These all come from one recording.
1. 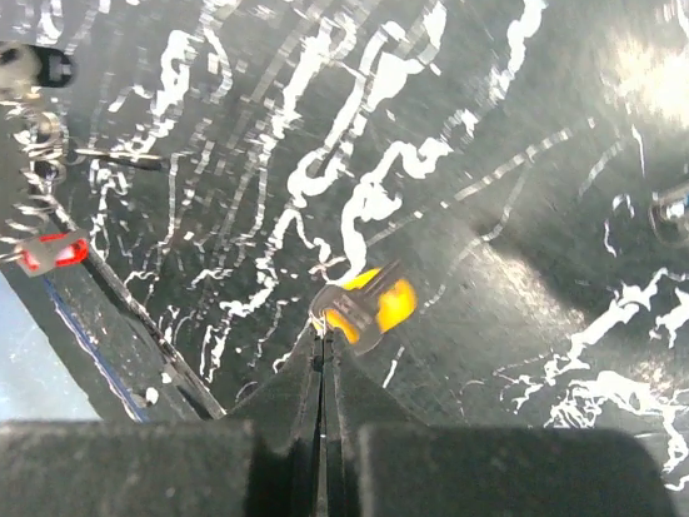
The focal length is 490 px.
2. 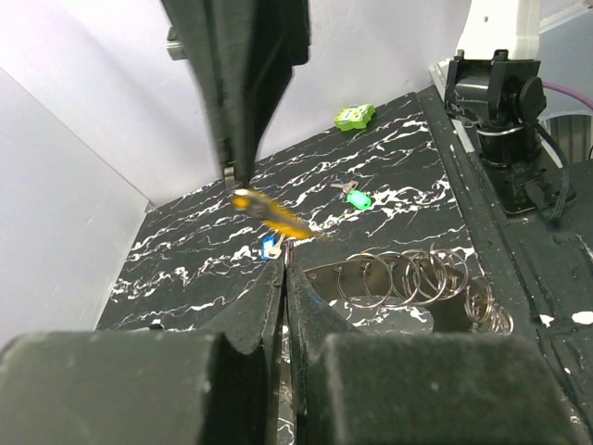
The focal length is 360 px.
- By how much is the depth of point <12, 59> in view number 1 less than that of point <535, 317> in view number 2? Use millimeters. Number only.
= 73
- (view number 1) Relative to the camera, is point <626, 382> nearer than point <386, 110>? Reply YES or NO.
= YES
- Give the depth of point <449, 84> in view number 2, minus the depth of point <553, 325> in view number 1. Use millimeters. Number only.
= 195
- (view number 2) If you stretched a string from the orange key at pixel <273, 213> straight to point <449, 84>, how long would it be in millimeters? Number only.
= 337
